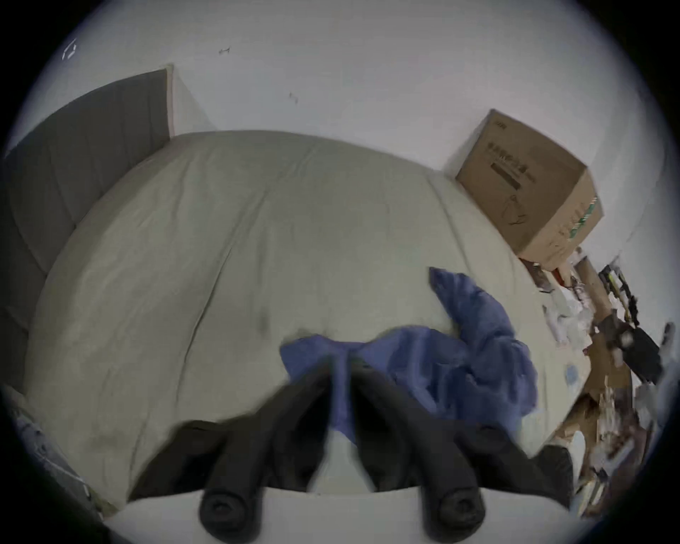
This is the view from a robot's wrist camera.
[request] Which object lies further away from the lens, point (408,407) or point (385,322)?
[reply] point (385,322)
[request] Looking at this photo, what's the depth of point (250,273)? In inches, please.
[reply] 10.6 inches
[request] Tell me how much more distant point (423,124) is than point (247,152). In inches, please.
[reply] 8.3 inches
